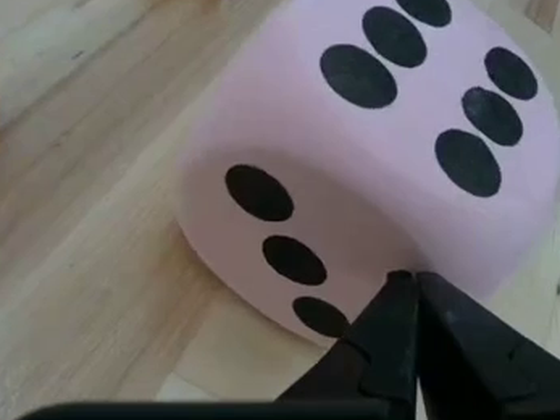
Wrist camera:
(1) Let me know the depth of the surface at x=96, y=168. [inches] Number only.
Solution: 6.5
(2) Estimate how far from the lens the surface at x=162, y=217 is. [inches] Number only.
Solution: 6.5
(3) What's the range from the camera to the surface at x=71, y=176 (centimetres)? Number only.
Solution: 16.2
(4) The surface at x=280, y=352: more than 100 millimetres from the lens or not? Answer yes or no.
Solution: Yes
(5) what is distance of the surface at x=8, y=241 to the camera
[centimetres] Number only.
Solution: 14.9
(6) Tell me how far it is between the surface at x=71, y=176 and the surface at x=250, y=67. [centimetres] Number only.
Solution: 8.2
